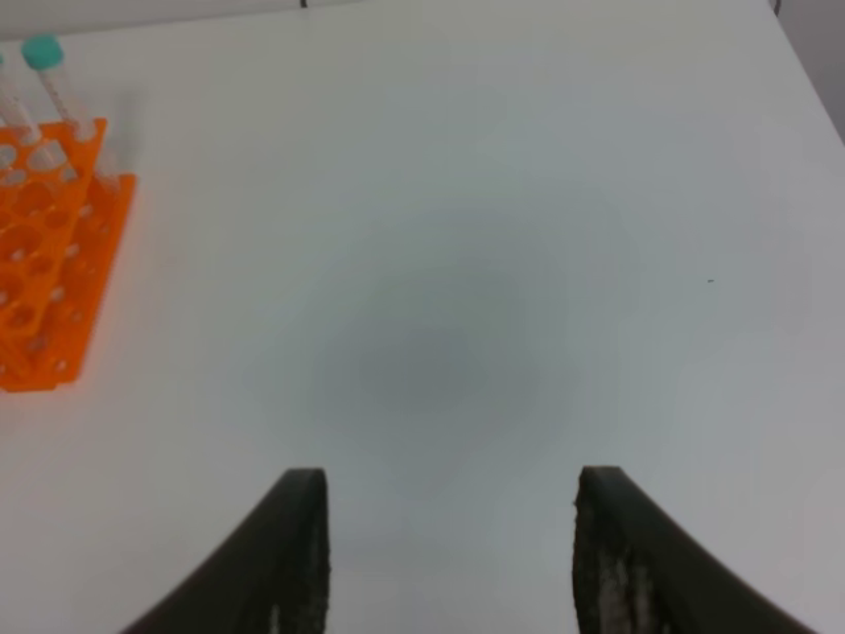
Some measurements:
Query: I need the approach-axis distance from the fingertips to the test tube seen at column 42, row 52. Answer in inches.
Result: Looks like 15 in.
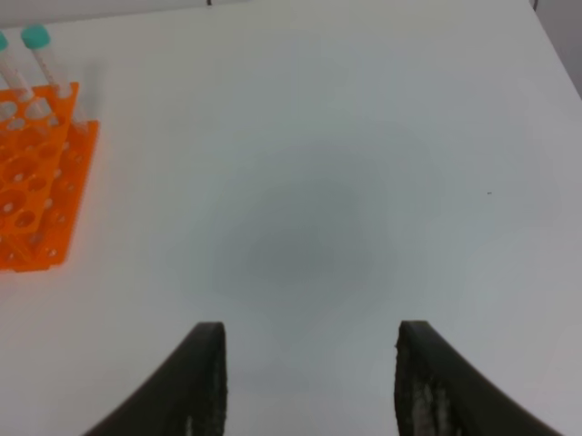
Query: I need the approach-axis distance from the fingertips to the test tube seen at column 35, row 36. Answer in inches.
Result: Looks like 15 in.
